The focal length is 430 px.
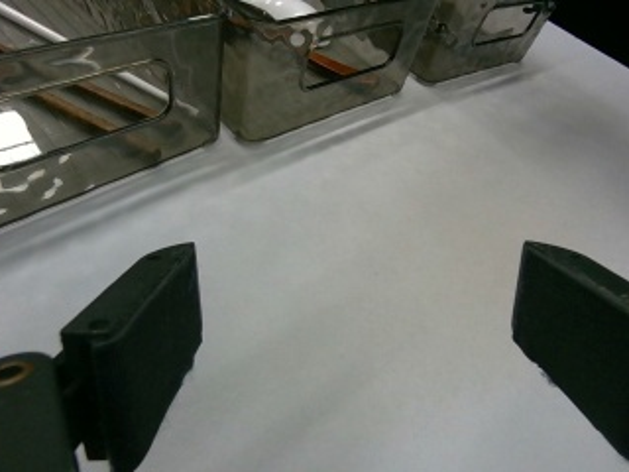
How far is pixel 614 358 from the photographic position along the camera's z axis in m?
0.07

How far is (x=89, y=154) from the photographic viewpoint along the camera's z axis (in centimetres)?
19.2

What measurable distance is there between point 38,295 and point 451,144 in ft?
0.87

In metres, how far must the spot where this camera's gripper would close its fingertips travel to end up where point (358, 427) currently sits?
0.09

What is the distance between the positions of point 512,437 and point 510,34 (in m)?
0.33

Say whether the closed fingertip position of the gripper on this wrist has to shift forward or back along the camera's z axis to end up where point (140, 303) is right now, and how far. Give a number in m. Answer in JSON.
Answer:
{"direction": "back", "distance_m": 0.042}

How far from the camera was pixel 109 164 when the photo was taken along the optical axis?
0.20 m

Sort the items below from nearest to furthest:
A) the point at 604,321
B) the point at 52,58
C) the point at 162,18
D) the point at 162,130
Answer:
the point at 604,321 < the point at 52,58 < the point at 162,130 < the point at 162,18

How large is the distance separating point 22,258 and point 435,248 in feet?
0.66

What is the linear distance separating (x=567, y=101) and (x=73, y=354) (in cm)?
44.2

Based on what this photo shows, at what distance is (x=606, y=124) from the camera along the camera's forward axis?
0.37 m

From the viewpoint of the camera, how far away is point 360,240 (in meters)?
0.23

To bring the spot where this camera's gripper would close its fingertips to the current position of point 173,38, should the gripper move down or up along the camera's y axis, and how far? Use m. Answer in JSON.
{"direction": "up", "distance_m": 0.090}

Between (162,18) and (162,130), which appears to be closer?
(162,130)

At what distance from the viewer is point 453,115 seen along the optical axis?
33.0 cm

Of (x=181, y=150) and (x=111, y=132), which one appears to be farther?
(x=181, y=150)

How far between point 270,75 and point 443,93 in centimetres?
17.9

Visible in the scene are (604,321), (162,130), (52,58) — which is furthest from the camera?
(162,130)

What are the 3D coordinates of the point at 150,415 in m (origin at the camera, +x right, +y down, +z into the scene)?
(-0.028, 0.031, 0.074)

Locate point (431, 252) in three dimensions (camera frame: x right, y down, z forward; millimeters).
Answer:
(65, 9, 236)

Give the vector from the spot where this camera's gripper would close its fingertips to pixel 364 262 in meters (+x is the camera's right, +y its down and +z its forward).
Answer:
(0.014, 0.006, 0.109)

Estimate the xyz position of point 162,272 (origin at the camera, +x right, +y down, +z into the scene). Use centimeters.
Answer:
(-2.9, 0.7, 8.2)

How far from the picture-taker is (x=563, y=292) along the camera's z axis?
0.267ft

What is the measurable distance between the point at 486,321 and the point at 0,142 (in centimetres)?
26.3

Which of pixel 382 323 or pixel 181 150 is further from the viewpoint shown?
pixel 181 150

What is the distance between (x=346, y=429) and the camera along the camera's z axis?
0.17 meters

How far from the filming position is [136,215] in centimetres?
21.2
